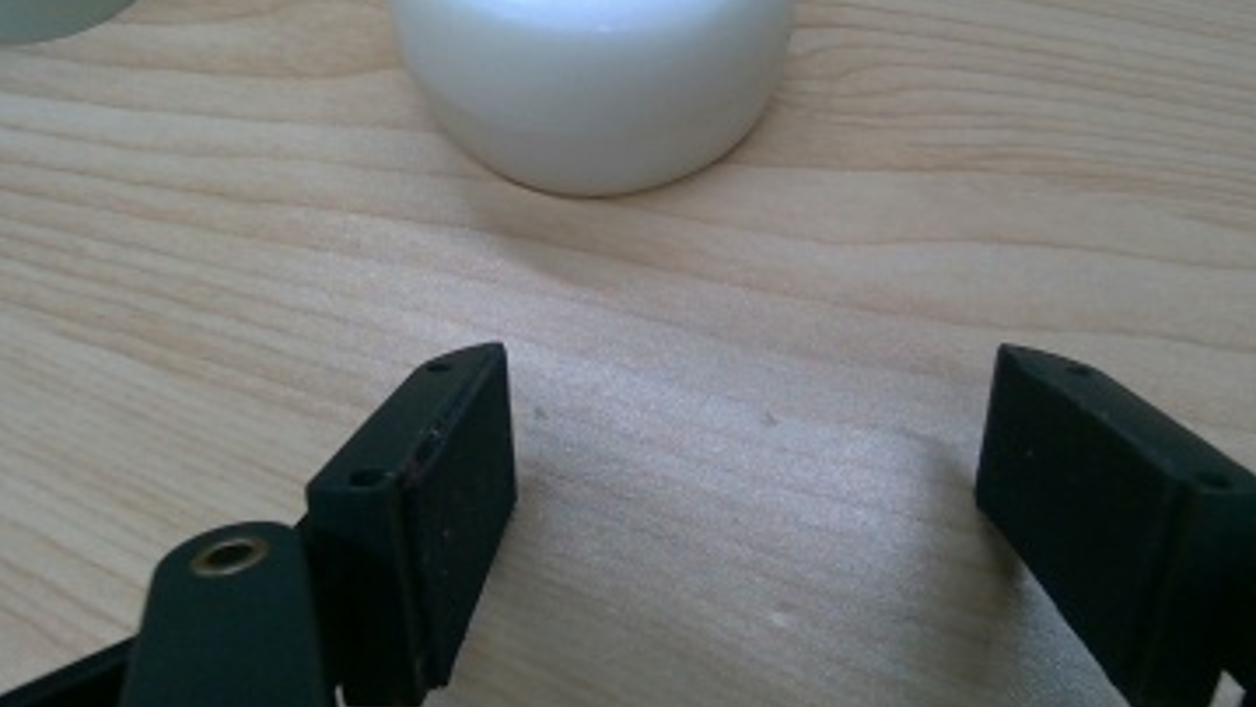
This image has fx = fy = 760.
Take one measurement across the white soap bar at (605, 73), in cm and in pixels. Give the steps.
Actual size: about 5.8 cm
Edge pixels: (411, 73), (778, 73)
Apparent size = 778 - 411 = 367 px
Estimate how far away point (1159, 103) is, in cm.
14.5
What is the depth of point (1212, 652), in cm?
6.6
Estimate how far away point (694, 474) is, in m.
0.109
